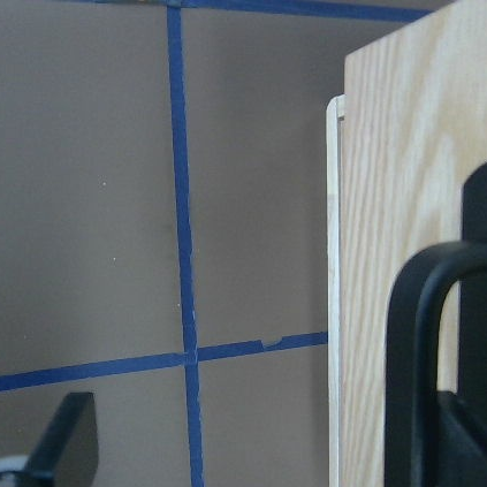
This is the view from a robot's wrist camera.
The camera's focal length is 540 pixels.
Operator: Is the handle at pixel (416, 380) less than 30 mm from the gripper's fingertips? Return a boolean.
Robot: False
